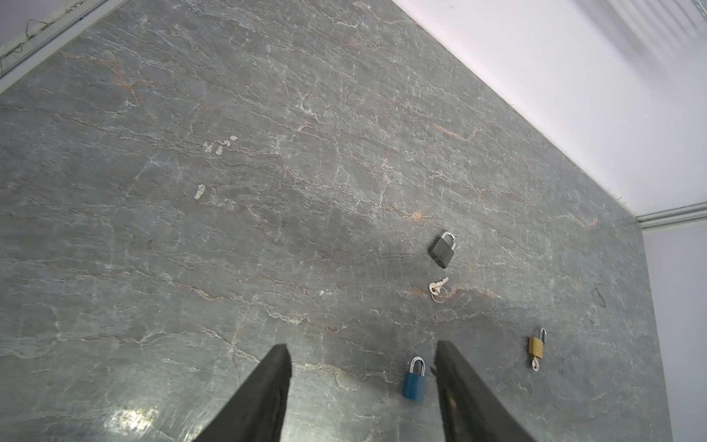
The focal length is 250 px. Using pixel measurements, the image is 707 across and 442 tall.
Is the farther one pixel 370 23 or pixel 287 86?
pixel 370 23

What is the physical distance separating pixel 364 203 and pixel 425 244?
0.106m

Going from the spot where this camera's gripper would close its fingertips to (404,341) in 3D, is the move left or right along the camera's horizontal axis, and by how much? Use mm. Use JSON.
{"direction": "right", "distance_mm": 57}

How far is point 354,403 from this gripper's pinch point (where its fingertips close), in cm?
21.6

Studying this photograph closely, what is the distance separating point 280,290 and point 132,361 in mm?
125

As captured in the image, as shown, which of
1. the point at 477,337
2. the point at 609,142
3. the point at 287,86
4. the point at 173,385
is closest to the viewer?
the point at 173,385

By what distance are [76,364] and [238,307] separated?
11.5 centimetres

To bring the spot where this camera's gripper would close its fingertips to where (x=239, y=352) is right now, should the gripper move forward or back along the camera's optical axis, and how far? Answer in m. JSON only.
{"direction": "forward", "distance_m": 0.140}

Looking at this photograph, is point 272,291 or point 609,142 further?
point 609,142

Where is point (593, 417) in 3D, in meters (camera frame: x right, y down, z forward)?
(0.389, 0.309, 0.410)

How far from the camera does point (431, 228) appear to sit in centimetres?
36.9

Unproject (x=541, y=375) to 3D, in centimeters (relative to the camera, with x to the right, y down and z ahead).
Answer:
(28.5, 23.0, 38.5)

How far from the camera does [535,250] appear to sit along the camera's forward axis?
461 millimetres

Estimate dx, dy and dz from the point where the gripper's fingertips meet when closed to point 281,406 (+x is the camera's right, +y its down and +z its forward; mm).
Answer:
(-26, 10, -8)

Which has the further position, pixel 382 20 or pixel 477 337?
pixel 382 20

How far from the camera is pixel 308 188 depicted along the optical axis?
1.000 feet

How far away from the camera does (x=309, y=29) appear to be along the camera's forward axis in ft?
1.215

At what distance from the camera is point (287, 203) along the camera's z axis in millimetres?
290

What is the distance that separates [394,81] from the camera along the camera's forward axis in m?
0.418

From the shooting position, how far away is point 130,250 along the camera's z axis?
22.1cm

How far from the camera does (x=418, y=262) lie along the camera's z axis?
1.130 ft

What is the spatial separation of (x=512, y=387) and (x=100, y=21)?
0.651 metres

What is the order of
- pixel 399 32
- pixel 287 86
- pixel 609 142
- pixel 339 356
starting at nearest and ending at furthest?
pixel 339 356, pixel 287 86, pixel 399 32, pixel 609 142

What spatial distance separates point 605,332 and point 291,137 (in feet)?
2.199

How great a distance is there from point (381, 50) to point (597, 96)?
475 millimetres

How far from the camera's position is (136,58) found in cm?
26.3

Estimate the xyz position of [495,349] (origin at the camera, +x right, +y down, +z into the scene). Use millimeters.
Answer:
(199, 179, 361)
